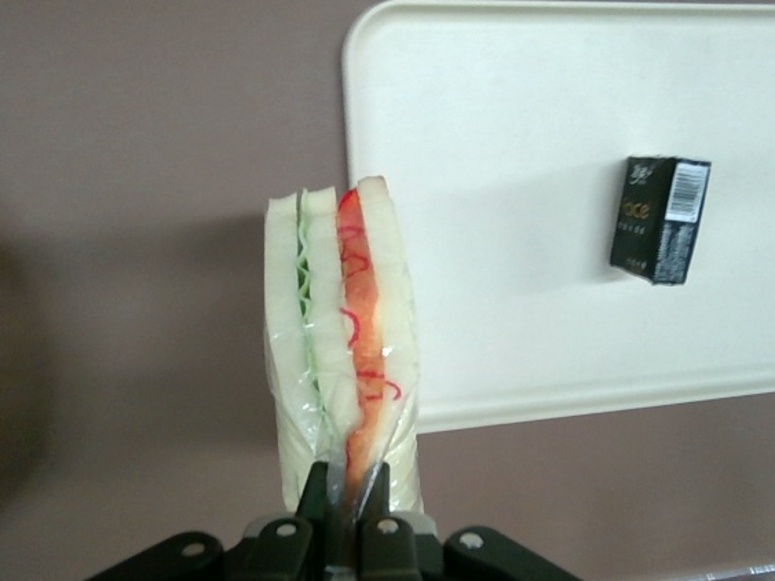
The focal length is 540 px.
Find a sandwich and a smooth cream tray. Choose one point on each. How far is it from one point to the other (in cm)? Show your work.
Sandwich: pixel (343, 339), depth ≈ 17.7 cm
Smooth cream tray: pixel (556, 203), depth ≈ 35.0 cm
Gap in the image plane ≈ 13.4 cm
Depth gap = 35.0 - 17.7 = 17.3 cm
Distance = √(gap in the image plane² + depth gap²) = √(13.4² + 17.3²) = 21.9 cm
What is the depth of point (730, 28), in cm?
34.2
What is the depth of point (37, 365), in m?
0.320
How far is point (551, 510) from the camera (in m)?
0.404
